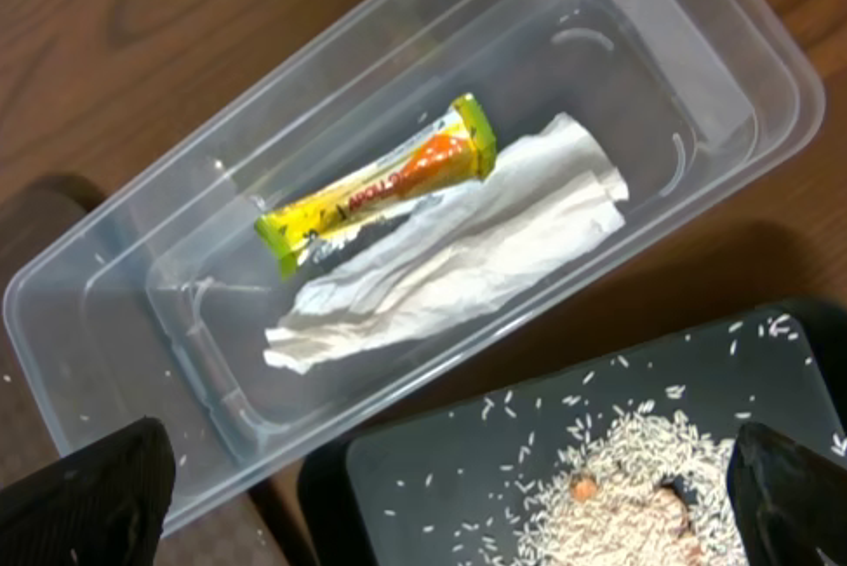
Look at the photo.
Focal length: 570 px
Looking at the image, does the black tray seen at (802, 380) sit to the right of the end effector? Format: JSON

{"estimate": true}

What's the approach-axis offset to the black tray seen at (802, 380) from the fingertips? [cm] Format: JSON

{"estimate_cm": 15.1}

